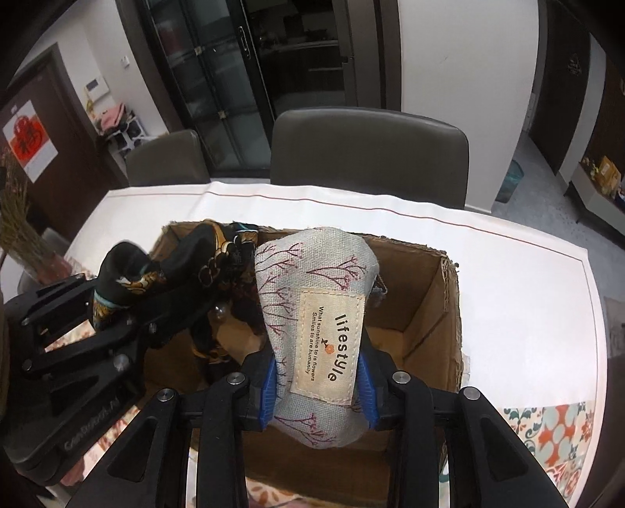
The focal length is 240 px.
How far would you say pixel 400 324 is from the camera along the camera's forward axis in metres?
0.235

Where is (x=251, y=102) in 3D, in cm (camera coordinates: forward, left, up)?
(117.2, 39.4, 101.4)

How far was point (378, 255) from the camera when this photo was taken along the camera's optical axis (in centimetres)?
15.4

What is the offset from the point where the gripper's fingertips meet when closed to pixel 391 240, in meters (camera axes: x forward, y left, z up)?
(0.015, -0.046, 0.055)

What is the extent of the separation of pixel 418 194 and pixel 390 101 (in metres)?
0.799

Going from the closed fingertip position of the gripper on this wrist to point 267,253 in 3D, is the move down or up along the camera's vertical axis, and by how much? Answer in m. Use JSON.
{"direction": "up", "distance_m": 0.043}

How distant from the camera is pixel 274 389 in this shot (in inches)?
3.29

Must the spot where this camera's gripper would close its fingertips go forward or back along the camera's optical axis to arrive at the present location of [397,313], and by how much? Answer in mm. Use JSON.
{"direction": "forward", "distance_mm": 87}

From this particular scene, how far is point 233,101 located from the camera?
3.867 feet

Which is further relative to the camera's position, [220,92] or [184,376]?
[220,92]

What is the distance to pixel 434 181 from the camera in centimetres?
35.8

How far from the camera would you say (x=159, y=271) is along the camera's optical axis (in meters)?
0.097

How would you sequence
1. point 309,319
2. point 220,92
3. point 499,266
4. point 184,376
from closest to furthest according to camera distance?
point 309,319 → point 184,376 → point 499,266 → point 220,92

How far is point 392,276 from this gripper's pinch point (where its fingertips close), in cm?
7.3

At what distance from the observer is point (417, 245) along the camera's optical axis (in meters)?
0.140

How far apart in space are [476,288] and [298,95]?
3285 millimetres

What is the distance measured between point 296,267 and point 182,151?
22.38 inches

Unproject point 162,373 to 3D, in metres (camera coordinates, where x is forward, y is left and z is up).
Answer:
(0.185, 0.151, -0.102)

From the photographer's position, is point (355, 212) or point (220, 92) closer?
point (355, 212)

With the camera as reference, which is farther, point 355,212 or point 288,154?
point 288,154

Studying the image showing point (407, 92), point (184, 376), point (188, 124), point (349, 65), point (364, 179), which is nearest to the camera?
point (184, 376)

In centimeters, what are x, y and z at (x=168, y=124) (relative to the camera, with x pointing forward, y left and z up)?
(127.8, 108.8, 106.4)

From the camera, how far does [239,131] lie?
139.5cm

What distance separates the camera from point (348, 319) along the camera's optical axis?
0.097m

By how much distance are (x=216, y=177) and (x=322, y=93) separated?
1.914 m

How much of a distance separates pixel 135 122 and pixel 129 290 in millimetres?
2105

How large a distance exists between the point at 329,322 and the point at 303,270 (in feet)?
0.078
